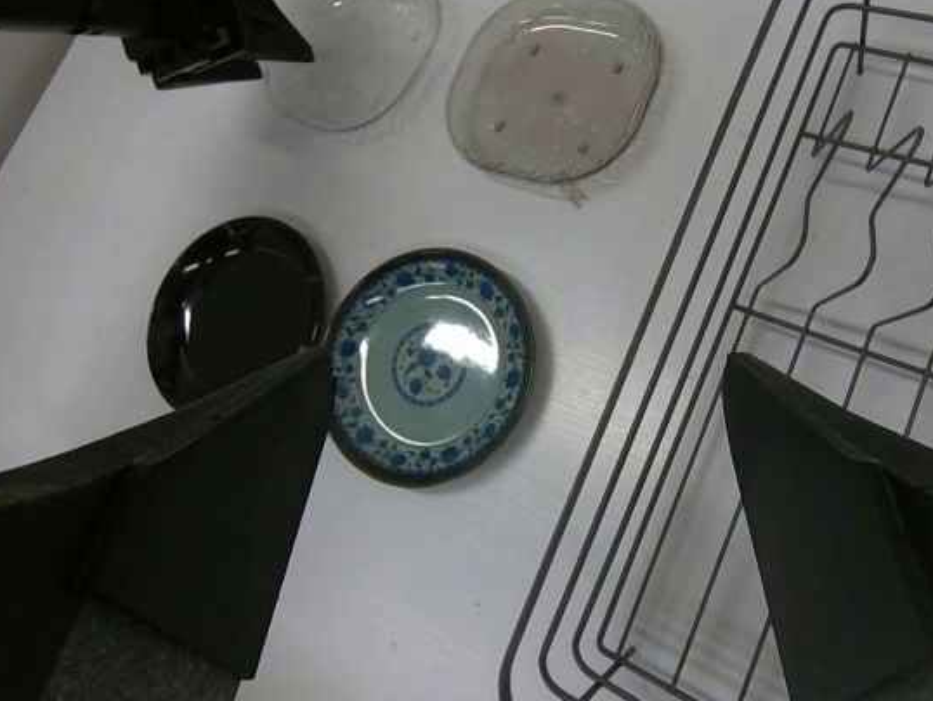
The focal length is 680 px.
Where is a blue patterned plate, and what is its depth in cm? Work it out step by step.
Pixel: (429, 344)
Endpoints: (427, 250), (436, 481)
Size in the image = sqrt((436 - 427)**2 + (481 - 250)**2) = 231 px
Real size ~ 14.8 cm
Depth = focal length * real size / size in the image = 680 * 14.8 / 231 = 43.6 cm
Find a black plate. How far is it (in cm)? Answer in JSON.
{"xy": [241, 297], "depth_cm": 50.1}
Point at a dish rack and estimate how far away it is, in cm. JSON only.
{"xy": [885, 236], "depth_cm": 37.9}
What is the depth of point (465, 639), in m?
0.387
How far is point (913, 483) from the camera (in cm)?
7.6
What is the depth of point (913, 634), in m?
0.070
